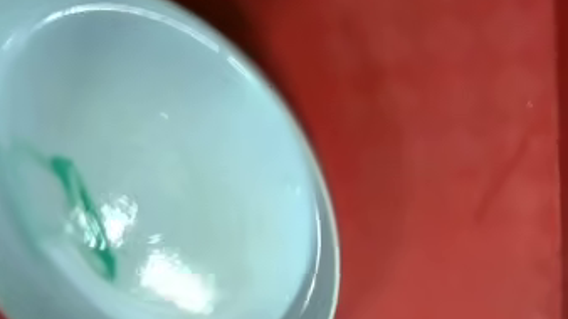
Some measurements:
Give the depth of the surface at (219, 89) relative to the camera. Round it.
=> 0.20 m
Give the depth of the surface at (563, 289) relative to the camera. Round it.
=> 0.17 m
Give the depth of the surface at (227, 222) relative to the camera. Round it.
=> 0.22 m
Give the depth of the surface at (101, 10) relative to the camera. Round it.
=> 0.20 m
Give the depth of the surface at (483, 281) relative to the camera. Round it.
=> 0.18 m
Give the depth of the surface at (538, 56) relative to the camera. Round it.
=> 0.15 m
